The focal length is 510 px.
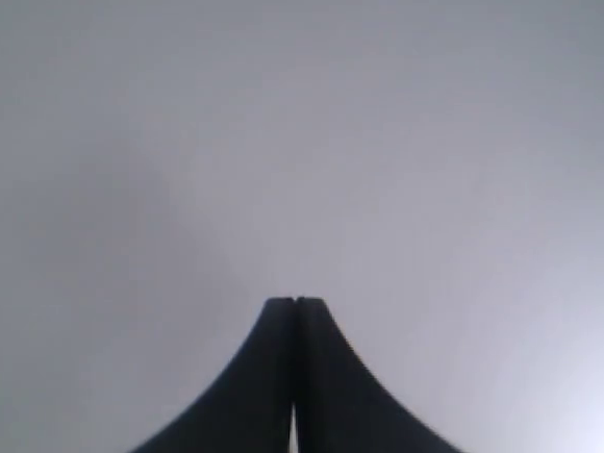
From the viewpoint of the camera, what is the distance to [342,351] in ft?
0.303

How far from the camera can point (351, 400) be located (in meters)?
0.077

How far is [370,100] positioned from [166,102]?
148mm

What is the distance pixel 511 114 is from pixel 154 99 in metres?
0.262

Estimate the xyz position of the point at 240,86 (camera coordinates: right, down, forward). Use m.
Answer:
(-0.045, -0.101, 0.366)

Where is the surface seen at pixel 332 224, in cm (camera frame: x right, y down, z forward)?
(2.2, -0.2, 36.0)

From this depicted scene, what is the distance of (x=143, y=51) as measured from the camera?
0.363 metres

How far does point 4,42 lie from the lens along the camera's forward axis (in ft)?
1.165

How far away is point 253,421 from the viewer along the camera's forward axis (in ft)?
0.232

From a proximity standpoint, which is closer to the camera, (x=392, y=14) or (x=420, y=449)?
(x=420, y=449)

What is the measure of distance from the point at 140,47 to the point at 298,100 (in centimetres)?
12.0

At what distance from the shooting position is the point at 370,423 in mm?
71

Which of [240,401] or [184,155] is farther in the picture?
[184,155]

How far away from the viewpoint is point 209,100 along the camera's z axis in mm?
363

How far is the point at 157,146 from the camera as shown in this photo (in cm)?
35.5

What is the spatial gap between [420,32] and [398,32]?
0.055 feet

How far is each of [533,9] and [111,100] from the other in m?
0.326

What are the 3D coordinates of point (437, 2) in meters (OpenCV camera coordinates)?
(0.104, -0.172, 0.389)

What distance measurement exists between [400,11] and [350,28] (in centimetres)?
4.1

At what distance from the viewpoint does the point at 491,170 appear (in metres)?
0.376
